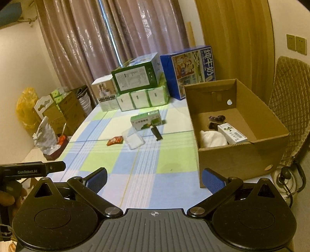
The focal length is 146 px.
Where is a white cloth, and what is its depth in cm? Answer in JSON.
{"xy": [212, 139], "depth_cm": 37.9}
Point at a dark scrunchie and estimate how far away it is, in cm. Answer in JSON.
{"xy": [216, 118], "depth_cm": 45.4}
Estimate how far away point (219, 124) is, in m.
0.446
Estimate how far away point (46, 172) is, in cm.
18.4
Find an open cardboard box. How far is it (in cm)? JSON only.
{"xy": [240, 153], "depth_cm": 24.4}
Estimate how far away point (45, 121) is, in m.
1.079
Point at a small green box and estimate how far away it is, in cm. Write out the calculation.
Position in the image: (146, 120)
Endpoints: (131, 124), (161, 117)
Size in pixels = sqrt((161 - 131)^2 + (124 - 117)^2) = 31 px
Physical size: about 11.8 cm
Depth = focal length * physical size / size in pixels = 146 * 11.8 / 31 = 55.6 cm
